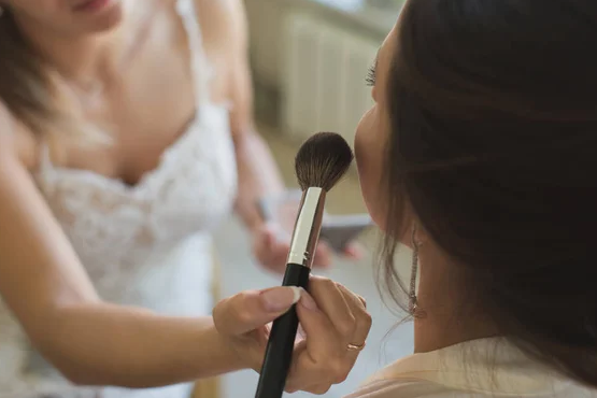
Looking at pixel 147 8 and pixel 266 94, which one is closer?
pixel 147 8

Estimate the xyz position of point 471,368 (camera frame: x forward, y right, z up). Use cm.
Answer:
(54, 12, -11)

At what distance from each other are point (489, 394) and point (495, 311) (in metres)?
0.06

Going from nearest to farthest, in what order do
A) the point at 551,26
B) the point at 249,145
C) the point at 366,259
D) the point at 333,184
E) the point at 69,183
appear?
the point at 551,26 < the point at 333,184 < the point at 69,183 < the point at 249,145 < the point at 366,259

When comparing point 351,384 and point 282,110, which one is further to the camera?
point 282,110

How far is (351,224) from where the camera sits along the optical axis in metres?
0.88

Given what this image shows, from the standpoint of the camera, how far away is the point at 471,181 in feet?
1.54

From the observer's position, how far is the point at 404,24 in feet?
1.64

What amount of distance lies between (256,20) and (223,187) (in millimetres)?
1301

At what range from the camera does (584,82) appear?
431 mm

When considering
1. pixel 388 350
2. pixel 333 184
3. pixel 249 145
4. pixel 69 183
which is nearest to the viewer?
pixel 333 184

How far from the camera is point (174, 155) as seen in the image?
3.23 feet

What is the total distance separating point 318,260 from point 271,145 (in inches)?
51.6

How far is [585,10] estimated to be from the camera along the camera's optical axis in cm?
43

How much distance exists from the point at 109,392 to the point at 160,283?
0.54 ft

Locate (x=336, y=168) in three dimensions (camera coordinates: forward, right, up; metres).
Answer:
(0.56, 0.03, 0.02)

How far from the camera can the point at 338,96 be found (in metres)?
1.98

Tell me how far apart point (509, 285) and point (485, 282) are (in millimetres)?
21

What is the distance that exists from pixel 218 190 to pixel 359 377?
0.29m

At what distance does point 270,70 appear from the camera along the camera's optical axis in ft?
7.45

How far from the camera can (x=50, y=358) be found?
0.75 m

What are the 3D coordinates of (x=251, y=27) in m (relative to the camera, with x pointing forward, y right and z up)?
(2.27, -0.13, 0.48)

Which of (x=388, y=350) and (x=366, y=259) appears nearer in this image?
(x=388, y=350)
